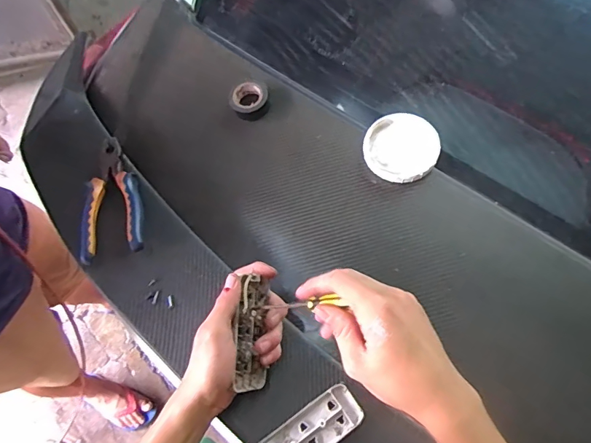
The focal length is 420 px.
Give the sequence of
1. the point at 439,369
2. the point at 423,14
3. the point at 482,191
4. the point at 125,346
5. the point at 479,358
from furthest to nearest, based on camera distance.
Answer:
the point at 125,346 → the point at 423,14 → the point at 482,191 → the point at 479,358 → the point at 439,369

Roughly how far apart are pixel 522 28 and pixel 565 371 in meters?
0.443

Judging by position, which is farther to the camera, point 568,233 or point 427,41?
point 427,41

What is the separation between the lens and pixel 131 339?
1.402 metres

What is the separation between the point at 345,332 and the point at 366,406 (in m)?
0.130

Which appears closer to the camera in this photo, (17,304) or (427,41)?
(427,41)

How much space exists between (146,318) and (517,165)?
491mm

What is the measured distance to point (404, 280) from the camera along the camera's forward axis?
19.83 inches

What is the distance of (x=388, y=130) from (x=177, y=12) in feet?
1.291

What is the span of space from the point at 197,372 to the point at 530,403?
36.8 centimetres

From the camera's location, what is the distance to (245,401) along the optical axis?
44.1 cm

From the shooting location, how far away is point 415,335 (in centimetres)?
31.6

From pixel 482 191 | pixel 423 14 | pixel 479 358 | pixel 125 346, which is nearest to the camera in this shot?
pixel 479 358

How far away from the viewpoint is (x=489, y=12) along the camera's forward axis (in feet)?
1.898

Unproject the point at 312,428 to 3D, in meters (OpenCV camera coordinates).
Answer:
(0.017, 0.202, 0.415)

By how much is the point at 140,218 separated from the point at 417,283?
0.337m

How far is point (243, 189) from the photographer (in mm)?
585

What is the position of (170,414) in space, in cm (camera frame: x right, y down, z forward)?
(-11.1, 17.1, 38.1)

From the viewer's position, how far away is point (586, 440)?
0.448 m

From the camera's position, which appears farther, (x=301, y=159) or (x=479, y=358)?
(x=301, y=159)

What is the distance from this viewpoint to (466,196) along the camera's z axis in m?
0.519

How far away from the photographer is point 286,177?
578 millimetres

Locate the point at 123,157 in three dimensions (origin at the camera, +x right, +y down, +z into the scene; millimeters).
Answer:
(-222, -82, 556)
